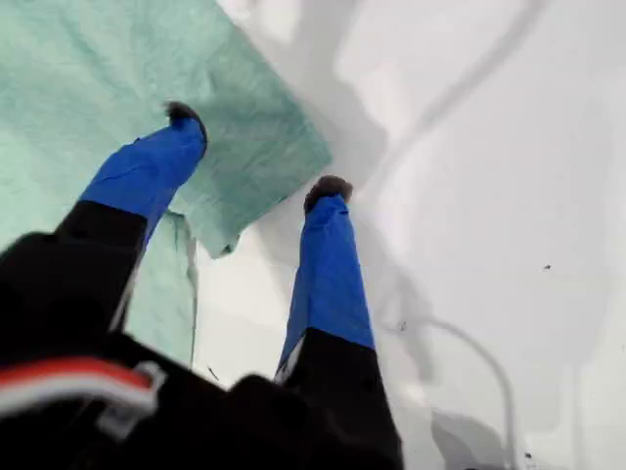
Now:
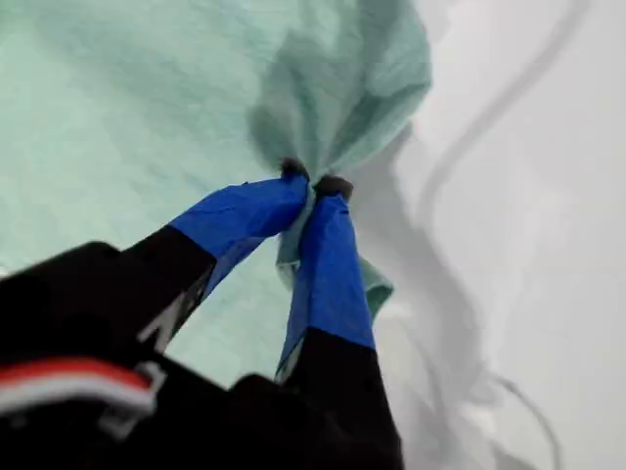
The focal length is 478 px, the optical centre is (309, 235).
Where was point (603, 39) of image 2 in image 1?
out of view
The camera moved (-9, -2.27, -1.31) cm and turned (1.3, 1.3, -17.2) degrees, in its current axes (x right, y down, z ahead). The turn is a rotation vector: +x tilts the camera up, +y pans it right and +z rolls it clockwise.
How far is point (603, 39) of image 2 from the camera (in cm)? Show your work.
In image 1: out of view, so can't triangulate
Depth ≈ 20.3 cm
